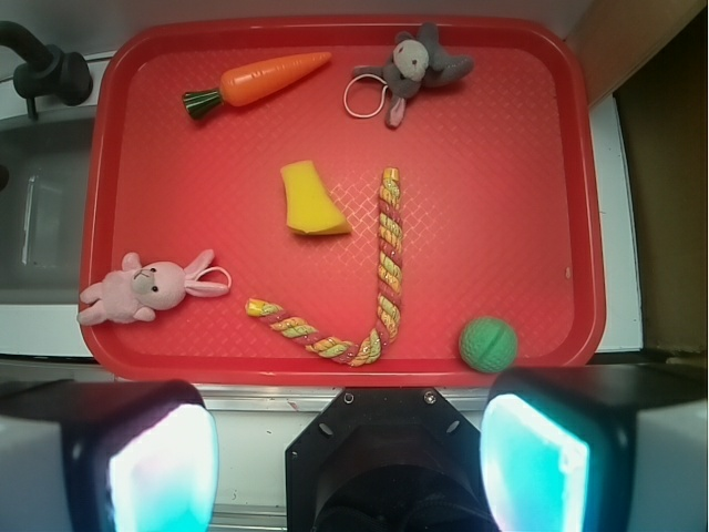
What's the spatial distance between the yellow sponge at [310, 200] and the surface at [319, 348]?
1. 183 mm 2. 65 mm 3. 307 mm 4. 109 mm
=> 4
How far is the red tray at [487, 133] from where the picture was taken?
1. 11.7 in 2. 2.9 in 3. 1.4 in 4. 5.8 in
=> 1
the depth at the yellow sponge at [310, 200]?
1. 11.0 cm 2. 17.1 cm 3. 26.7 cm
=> 3
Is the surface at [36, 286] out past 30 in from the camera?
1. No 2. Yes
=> 1
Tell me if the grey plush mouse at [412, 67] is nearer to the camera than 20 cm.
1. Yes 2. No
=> 2
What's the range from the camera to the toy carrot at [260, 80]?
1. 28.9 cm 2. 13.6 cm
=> 1
